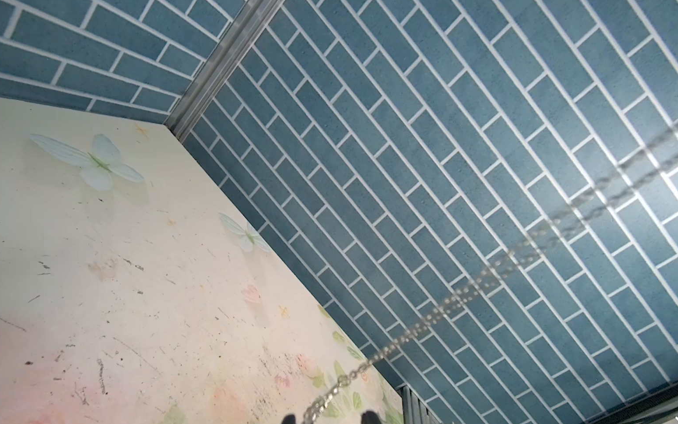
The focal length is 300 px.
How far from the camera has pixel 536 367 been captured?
59.9 centimetres

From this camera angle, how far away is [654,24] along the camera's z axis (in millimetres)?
494

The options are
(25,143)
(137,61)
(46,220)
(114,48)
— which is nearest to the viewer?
(46,220)

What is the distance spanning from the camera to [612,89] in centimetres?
51.3

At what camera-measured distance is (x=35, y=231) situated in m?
0.254

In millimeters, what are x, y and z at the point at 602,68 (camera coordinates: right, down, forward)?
(417, -210, 512)

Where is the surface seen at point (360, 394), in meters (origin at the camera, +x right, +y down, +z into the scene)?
(0.038, 0.294, 0.478)

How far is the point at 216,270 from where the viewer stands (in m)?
0.404

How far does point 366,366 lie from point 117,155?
525 mm

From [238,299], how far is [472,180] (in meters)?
0.453

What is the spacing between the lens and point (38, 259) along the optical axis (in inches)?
9.43

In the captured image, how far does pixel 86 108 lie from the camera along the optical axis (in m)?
0.439

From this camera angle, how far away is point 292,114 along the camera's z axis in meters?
0.592

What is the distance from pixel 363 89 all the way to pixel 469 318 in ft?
1.555

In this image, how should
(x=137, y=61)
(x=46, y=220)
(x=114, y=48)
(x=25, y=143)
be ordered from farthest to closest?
(x=137, y=61) > (x=114, y=48) > (x=25, y=143) > (x=46, y=220)

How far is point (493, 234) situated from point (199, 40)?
24.02 inches

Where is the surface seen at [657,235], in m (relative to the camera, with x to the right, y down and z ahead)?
(0.554, 0.040, 0.531)

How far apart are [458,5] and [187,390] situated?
2.091 feet

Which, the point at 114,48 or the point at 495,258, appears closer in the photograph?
the point at 114,48

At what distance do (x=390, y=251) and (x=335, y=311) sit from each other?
0.176m

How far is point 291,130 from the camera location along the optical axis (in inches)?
23.47

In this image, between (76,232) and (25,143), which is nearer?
(76,232)

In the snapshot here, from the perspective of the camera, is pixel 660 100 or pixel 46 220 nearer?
pixel 46 220
